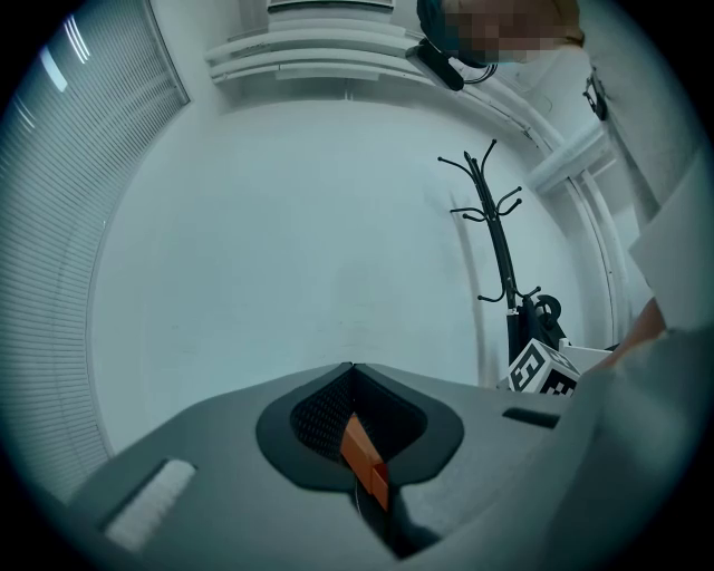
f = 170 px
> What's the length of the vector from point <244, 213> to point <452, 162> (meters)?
roughly 0.988 m
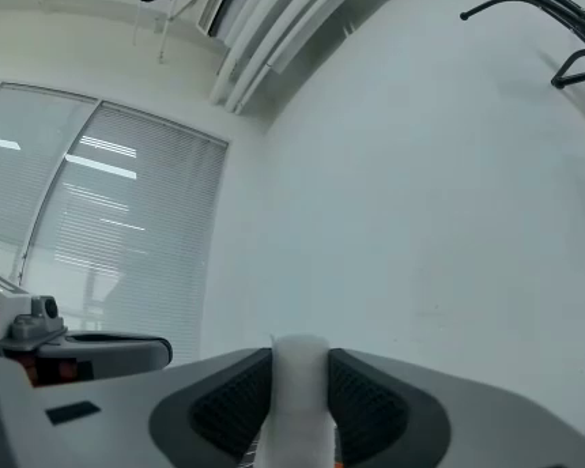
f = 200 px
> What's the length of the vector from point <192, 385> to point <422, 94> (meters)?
roughly 0.834 m
